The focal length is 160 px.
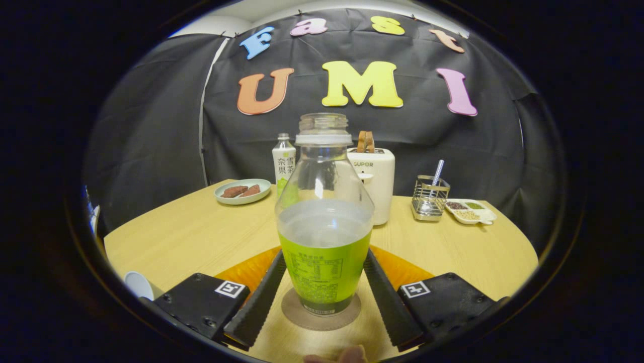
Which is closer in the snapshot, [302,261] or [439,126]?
[302,261]

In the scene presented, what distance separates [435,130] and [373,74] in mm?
360

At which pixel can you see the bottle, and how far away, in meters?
(325, 222), 0.088 meters

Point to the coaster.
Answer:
(323,322)

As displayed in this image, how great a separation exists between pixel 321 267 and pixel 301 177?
6.7cm

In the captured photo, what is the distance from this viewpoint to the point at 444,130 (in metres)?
0.477

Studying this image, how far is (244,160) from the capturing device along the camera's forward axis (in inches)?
28.12

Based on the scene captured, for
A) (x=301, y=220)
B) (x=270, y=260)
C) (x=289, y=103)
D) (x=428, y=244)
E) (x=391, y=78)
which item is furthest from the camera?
(x=289, y=103)

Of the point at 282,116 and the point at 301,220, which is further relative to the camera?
the point at 282,116

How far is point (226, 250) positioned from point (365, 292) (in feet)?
0.812

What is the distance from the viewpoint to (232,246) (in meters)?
0.247

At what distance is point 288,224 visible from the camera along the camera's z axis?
9.2 centimetres

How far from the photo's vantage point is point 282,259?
12.2cm

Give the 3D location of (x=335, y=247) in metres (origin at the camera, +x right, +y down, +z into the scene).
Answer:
(0.005, 0.041, 0.087)

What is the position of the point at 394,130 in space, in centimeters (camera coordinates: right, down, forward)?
(25.8, -23.6, 54.4)

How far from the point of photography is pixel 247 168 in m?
0.725

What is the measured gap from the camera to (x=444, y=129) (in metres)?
0.474

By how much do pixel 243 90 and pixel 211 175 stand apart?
58.9 cm

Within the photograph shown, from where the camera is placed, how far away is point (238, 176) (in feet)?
2.501
